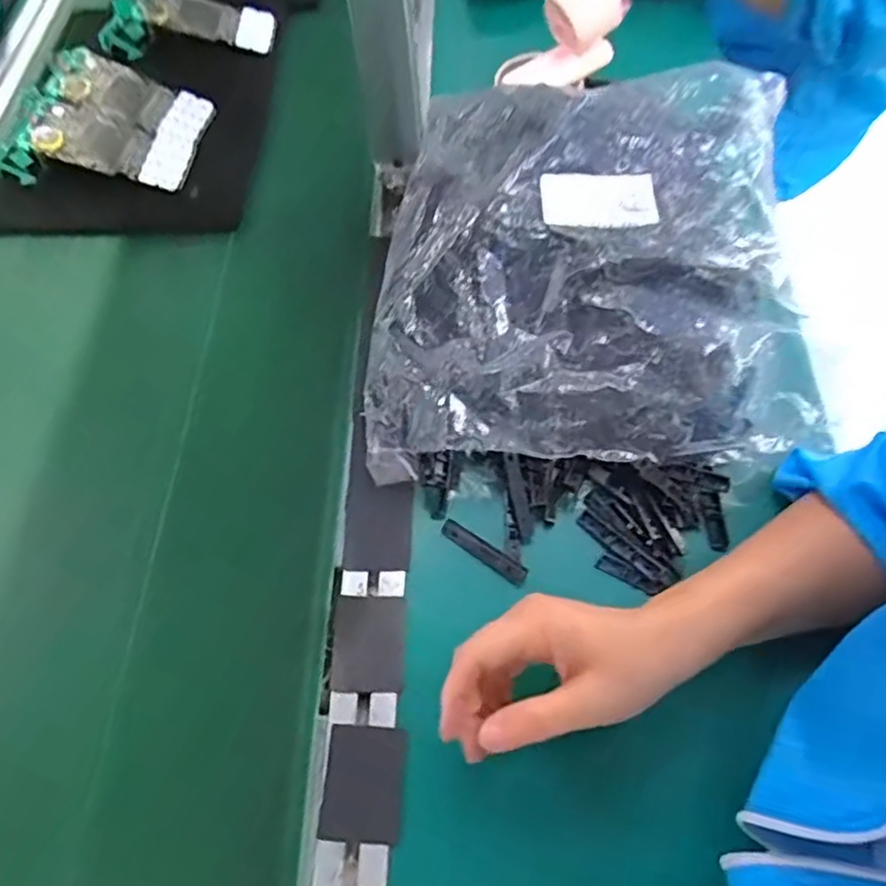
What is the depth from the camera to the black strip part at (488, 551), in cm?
44.6
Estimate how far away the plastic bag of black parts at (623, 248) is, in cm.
50.6
